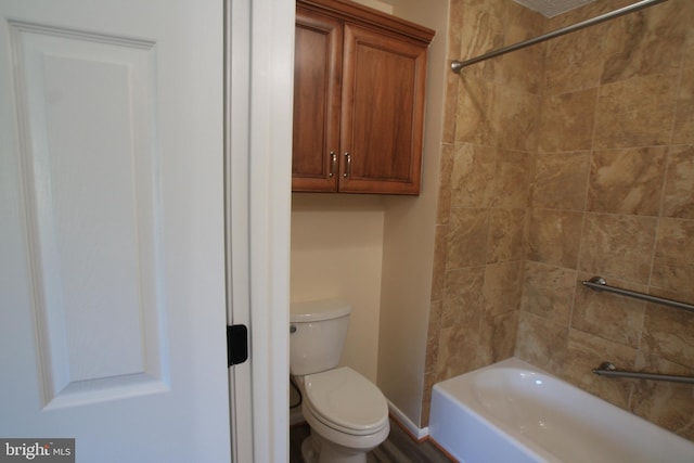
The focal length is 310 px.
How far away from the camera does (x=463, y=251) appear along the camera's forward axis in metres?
1.69

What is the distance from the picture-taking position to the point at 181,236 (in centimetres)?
60

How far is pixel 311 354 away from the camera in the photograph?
1.60 metres

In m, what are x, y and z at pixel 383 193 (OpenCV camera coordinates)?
(0.18, -0.19, 1.55)

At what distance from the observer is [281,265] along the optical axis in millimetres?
688

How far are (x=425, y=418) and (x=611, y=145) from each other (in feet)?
5.78

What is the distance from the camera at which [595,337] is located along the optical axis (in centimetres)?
164

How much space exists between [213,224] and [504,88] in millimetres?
1743

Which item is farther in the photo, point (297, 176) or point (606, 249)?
point (606, 249)

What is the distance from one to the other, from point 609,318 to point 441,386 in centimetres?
94

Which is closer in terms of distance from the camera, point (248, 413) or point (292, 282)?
point (248, 413)

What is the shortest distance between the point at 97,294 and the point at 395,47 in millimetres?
1509

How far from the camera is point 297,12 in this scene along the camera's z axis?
1.23 meters

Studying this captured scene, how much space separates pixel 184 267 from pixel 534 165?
200 cm

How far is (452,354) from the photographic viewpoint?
1.78 metres

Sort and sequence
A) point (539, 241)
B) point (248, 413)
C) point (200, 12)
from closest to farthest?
point (200, 12), point (248, 413), point (539, 241)

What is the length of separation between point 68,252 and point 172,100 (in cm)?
33

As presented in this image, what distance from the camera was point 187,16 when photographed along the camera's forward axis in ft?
1.83

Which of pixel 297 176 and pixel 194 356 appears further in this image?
pixel 297 176

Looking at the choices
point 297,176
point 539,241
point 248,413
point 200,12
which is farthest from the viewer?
point 539,241

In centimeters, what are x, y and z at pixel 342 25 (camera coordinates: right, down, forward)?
(-2, -90, 133)

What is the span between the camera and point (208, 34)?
1.88 feet

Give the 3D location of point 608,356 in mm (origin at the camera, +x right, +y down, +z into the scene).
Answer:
(1367, 651, 1596)
